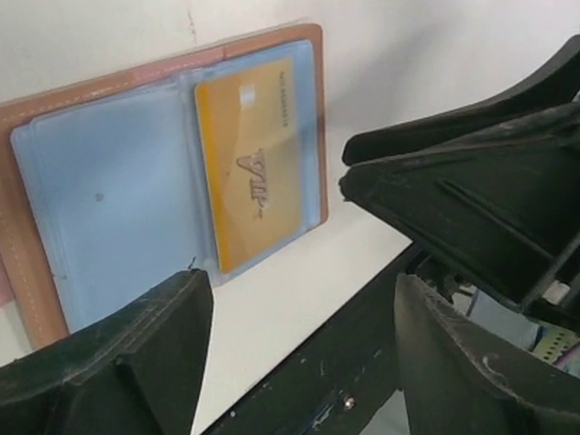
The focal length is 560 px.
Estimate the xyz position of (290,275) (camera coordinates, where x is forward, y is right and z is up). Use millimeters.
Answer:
(301, 0, -31)

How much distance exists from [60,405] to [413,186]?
15.9cm

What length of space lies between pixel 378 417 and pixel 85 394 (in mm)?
407

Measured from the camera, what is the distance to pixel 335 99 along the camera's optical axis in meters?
0.288

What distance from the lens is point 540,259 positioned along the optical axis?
0.656 ft

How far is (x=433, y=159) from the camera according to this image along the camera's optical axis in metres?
0.200

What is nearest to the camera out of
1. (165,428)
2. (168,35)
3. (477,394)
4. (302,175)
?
(477,394)

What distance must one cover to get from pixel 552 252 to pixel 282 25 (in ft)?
0.476

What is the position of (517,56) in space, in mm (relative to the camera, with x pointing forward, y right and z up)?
(467, 194, 137)

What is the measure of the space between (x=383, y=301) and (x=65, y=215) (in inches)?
10.34

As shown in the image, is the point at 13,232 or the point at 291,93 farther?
the point at 291,93

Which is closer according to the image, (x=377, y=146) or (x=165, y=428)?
(x=165, y=428)

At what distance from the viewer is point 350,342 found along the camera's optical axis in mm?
375

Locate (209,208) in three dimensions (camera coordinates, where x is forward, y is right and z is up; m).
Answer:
(0.233, -0.033, 0.004)

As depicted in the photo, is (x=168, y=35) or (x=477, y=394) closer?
(x=477, y=394)

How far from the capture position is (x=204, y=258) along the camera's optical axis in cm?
23.9

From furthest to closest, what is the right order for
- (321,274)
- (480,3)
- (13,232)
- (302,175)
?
(480,3) → (321,274) → (302,175) → (13,232)

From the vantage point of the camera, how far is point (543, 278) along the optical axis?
197 millimetres

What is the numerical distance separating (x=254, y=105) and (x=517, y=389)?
0.184 m

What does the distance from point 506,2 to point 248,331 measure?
12.47 inches

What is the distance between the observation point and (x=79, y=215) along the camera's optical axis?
0.616 feet

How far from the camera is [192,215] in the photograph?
0.227m

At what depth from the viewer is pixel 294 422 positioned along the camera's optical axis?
1.147ft
